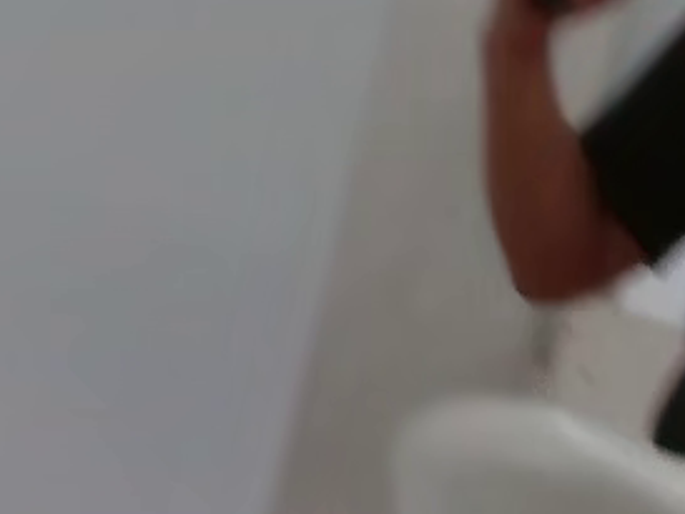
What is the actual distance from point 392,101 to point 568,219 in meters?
0.356

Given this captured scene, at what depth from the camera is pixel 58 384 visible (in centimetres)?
73.9

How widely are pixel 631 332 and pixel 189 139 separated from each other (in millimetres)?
773

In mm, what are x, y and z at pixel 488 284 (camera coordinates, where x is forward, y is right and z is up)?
(1249, 116, -22)

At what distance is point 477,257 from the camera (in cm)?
124.2

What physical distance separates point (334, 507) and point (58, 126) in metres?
0.585

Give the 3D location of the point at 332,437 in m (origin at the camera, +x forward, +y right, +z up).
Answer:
(1.237, -0.009, -0.144)

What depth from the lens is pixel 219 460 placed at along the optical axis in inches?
29.30

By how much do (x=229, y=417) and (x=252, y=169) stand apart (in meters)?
0.121

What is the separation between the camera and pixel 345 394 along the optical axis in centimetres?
123.7

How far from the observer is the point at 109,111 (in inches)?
28.99

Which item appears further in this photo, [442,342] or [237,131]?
[442,342]

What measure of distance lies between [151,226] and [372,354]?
52.1 centimetres

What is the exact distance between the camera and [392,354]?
4.070 feet

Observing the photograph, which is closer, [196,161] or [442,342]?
[196,161]

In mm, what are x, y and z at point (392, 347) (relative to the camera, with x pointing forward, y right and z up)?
(1241, 40, -72)

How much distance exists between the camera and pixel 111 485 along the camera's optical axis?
0.742 metres

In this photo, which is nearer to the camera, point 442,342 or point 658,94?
point 658,94

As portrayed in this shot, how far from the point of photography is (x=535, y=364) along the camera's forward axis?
50.76 inches

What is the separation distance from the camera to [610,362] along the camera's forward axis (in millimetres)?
1415

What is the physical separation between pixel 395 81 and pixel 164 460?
0.561 m
